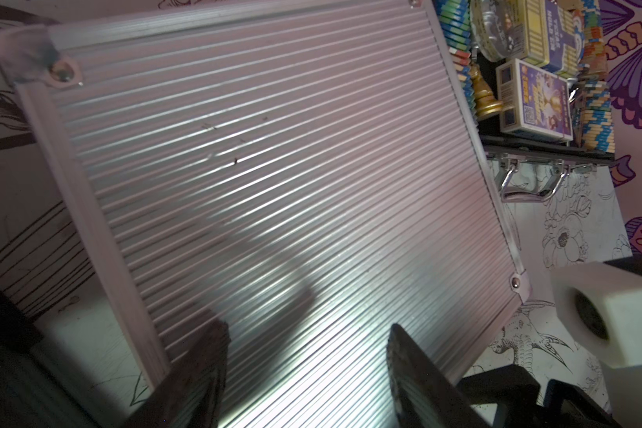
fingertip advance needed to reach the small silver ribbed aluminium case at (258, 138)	4.7 centimeters
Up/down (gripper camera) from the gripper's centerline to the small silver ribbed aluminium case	up
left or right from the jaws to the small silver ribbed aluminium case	left
